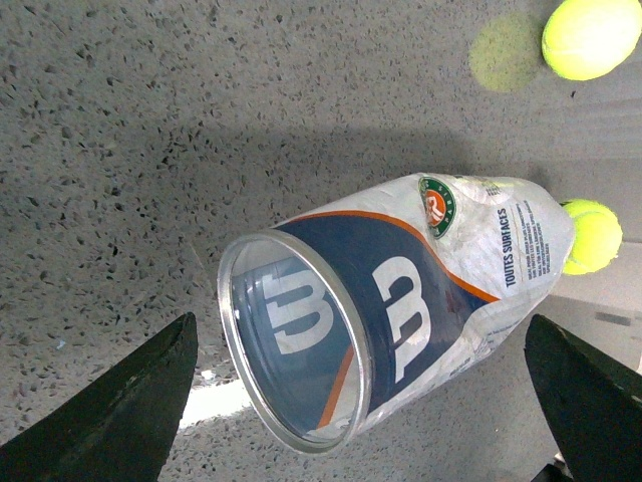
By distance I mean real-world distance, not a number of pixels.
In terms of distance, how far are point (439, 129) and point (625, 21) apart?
0.178 meters

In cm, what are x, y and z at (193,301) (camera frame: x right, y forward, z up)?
(-4.9, 15.2, -2.1)

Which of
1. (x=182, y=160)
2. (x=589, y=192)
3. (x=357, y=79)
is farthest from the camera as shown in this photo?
(x=589, y=192)

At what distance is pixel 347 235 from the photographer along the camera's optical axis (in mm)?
123

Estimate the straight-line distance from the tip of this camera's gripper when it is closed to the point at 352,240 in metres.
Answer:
0.031

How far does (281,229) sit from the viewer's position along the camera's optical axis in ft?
0.390

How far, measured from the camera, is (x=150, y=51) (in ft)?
0.436

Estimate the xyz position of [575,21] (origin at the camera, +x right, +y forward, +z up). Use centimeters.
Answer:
(19.1, 29.8, 16.9)

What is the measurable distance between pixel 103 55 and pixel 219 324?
0.334ft

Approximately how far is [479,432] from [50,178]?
372 mm

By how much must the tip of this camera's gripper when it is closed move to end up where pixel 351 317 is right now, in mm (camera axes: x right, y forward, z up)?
(-1, 3, 3)

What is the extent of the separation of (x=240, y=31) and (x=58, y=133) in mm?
77

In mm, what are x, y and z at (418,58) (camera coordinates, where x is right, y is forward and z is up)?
(57, 230, 108)

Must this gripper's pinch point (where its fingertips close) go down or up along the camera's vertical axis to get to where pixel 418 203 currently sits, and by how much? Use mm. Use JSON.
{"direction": "up", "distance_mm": 38}

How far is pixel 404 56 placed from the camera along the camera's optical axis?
221mm

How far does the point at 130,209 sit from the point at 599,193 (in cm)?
58.1

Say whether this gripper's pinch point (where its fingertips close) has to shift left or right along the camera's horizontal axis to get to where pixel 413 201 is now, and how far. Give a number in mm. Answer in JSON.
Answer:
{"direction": "right", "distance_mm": 27}

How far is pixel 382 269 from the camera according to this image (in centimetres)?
12.2

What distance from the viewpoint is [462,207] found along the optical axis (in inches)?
6.85

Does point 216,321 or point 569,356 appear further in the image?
point 216,321

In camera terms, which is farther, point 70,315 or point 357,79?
point 357,79

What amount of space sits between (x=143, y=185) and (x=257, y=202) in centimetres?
4.5

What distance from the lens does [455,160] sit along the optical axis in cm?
26.6

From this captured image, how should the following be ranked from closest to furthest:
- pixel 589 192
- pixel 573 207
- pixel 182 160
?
pixel 182 160 < pixel 573 207 < pixel 589 192

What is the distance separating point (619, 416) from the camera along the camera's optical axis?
0.072 m

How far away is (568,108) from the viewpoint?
1.318 feet

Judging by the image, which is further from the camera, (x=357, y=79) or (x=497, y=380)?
(x=497, y=380)
